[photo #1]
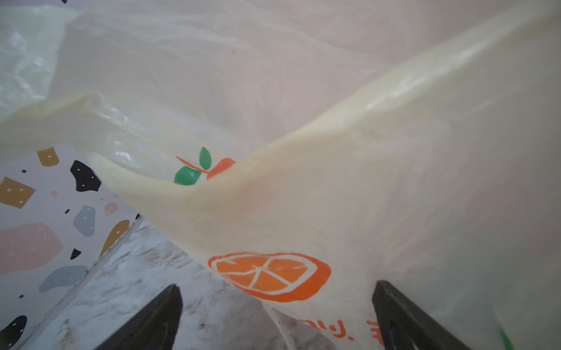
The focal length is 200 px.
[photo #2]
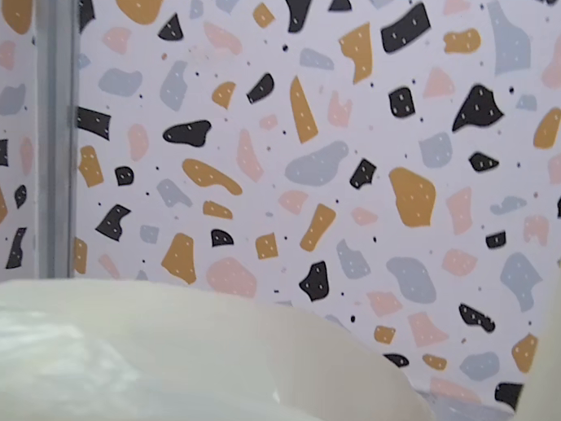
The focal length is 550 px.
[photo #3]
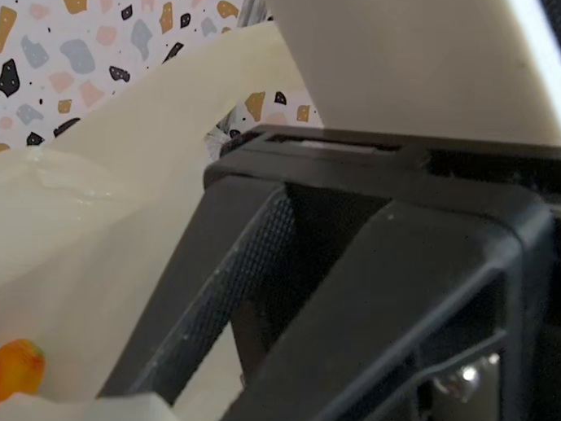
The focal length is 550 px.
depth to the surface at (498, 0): 8.1 cm
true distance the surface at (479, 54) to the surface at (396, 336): 4.3 cm
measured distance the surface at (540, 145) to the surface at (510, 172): 0.6 cm
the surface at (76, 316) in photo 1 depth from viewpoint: 18.9 cm
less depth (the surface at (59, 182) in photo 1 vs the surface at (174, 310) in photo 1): the surface at (174, 310) in photo 1
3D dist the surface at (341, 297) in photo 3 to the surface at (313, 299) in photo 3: 0.4 cm
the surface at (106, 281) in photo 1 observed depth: 21.3 cm
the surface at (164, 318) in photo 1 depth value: 7.8 cm
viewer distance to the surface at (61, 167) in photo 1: 23.5 cm
